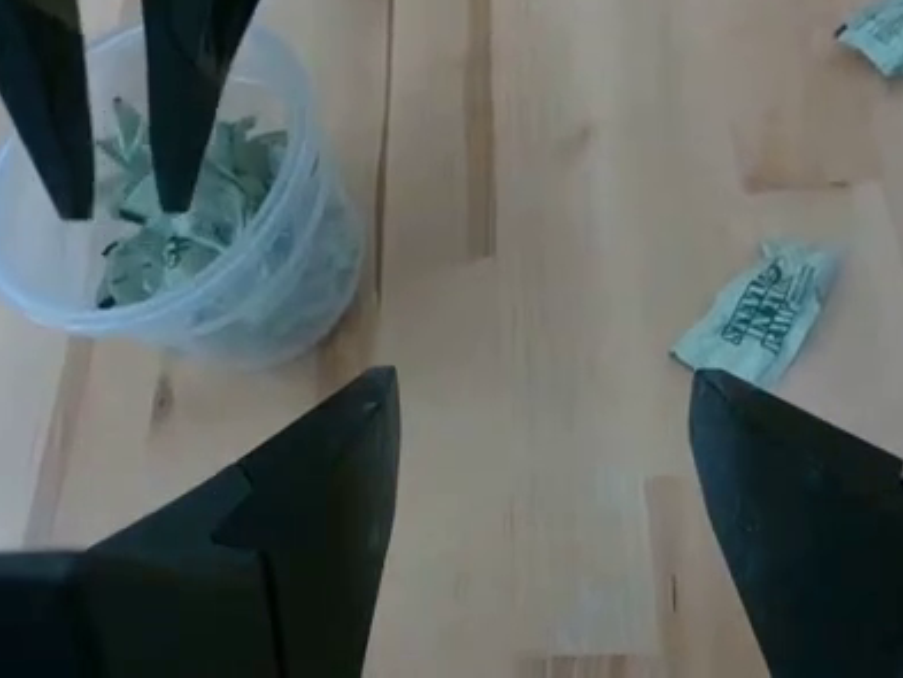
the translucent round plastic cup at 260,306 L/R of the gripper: left
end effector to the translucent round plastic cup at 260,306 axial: 10cm
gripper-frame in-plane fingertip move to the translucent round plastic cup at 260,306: left: 7cm and down: 3cm
